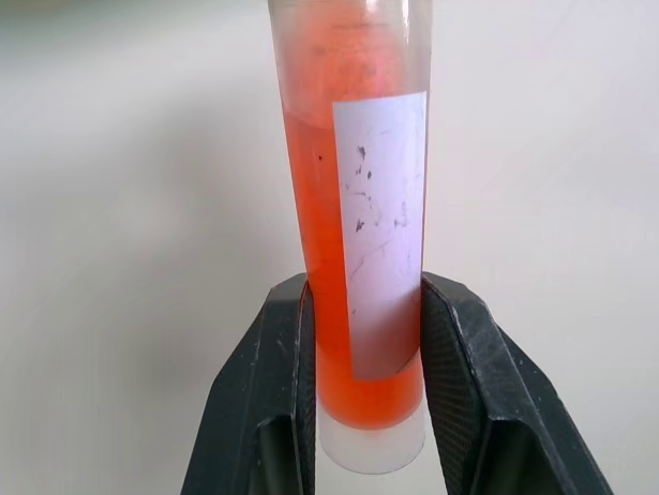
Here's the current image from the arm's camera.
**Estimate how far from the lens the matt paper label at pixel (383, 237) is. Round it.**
About 8 centimetres

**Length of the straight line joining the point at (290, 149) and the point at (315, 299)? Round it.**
About 3 centimetres

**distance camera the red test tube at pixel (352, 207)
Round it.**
About 7 centimetres

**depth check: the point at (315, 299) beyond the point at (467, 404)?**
Yes

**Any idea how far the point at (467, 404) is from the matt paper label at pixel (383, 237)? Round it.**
About 3 centimetres

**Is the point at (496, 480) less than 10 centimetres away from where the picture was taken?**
Yes

